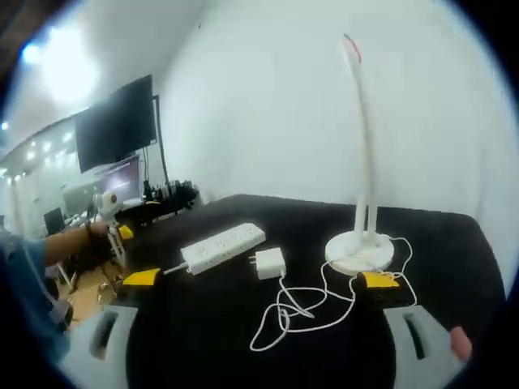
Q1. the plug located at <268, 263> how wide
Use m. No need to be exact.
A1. The plug located at <268, 263>: about 0.05 m.

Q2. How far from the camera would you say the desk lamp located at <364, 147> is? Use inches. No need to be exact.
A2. 9 in.

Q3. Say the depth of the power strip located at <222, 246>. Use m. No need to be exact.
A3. I'd say 0.37 m.

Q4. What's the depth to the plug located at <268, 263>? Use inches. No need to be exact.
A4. 11 in or so.

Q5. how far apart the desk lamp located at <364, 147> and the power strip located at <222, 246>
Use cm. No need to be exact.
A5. My estimate is 35 cm.

